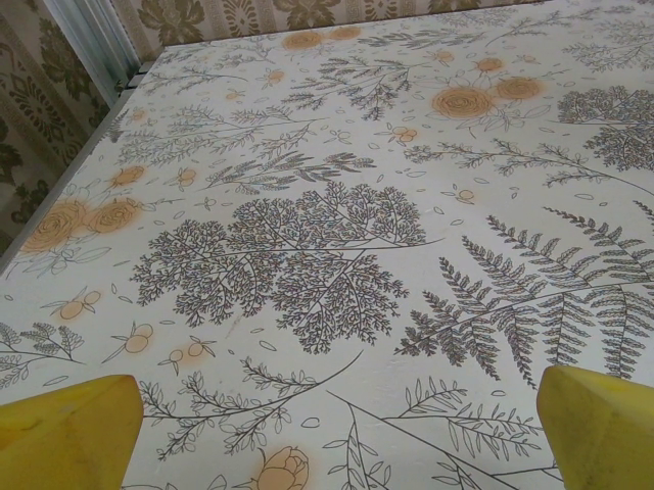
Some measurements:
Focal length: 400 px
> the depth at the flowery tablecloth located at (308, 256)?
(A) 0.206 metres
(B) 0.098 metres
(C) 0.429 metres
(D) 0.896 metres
A
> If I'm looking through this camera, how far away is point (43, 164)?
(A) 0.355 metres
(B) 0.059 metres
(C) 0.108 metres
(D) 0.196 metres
A
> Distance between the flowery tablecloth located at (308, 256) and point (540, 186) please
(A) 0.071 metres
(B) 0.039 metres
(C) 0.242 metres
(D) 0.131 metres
D
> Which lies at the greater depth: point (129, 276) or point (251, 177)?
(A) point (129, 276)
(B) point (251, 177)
B
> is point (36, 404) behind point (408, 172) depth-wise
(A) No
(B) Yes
A
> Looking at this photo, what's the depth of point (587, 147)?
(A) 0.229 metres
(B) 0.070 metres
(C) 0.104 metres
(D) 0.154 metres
A
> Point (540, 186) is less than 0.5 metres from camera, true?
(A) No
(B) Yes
B
